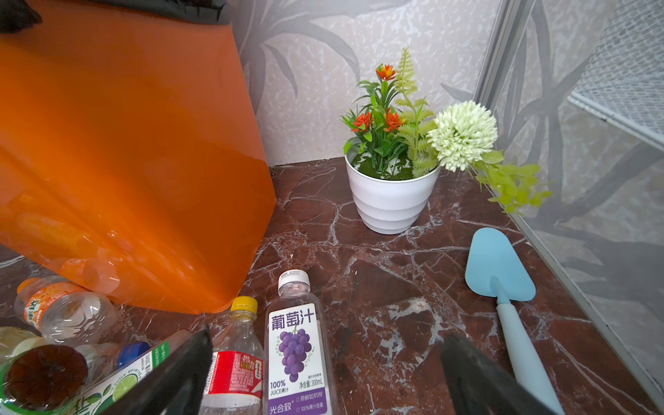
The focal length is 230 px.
If a cloth were dragged sideways across the view toward the left, which would be the final one it met, the white cap near (x=294, y=275) or the light blue plastic trowel near (x=496, y=274)?
Answer: the white cap
Which side of the yellow-capped bottle near (x=233, y=385) do I put my fingers on to slide it farther from the gripper, right or left, in the camera view?
Answer: right
Scanning the photo from left to right, which object comes up first: the light blue plastic trowel near (x=496, y=274) or the yellow-capped bottle near (x=233, y=385)?
Answer: the yellow-capped bottle
